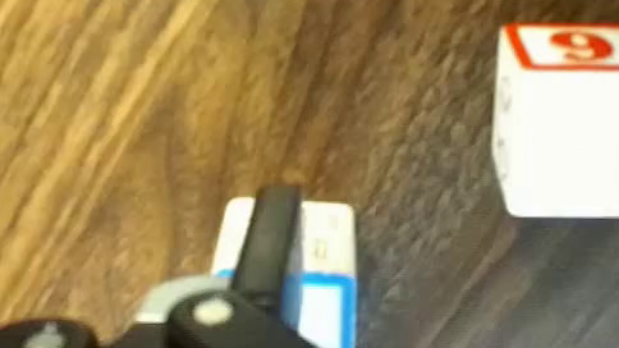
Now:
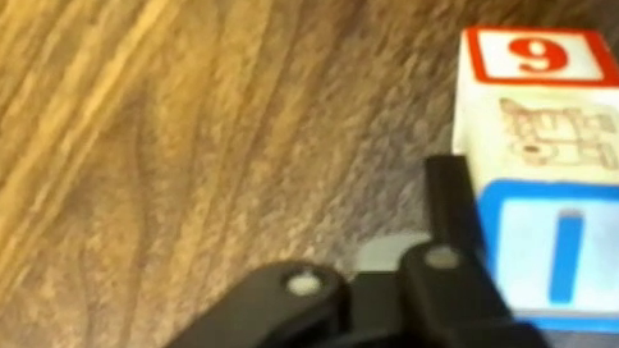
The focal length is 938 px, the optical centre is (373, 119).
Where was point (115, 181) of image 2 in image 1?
[144, 194]
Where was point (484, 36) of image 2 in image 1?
[523, 31]
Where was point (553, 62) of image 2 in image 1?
[597, 51]
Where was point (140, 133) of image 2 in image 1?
[169, 143]
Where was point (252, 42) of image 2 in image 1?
[285, 44]
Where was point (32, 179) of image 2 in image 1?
[56, 195]
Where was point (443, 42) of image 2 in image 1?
[480, 41]
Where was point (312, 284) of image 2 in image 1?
on the gripper
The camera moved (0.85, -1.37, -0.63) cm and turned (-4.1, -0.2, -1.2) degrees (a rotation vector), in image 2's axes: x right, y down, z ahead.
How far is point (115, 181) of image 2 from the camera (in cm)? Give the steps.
In image 1: (144, 194)
Lens distortion: small
Without the rotation = (144, 194) rotated by (4.1, 0.2, 1.2) degrees = (147, 122)
Parallax in y = 122 − 181 = -59 px
Pixels from centre = 122 − 119 = 3 px
Depth = (focal length × move down − pixels from centre × move ahead) ÷ parallax = (938 × (-1.37) − 3 × (-0.63)) ÷ (-59) = (-1285.06 − (-1.89)) ÷ (-59) = -1283.17 ÷ (-59) = 21.7 cm
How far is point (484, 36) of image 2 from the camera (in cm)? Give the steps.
In image 1: (523, 31)
Lens distortion: small
Without the rotation = (523, 31) rotated by (4.1, 0.2, 1.2) degrees = (530, -34)
Parallax in y = -34 − 36 = -70 px
Pixels from centre = -34 − 119 = -153 px
Depth = (focal length × move down − pixels from centre × move ahead) ÷ parallax = (938 × (-1.37) − (-153) × (-0.63)) ÷ (-70) = (-1285.06 − 96.39) ÷ (-70) = -1381.45 ÷ (-70) = 19.7 cm
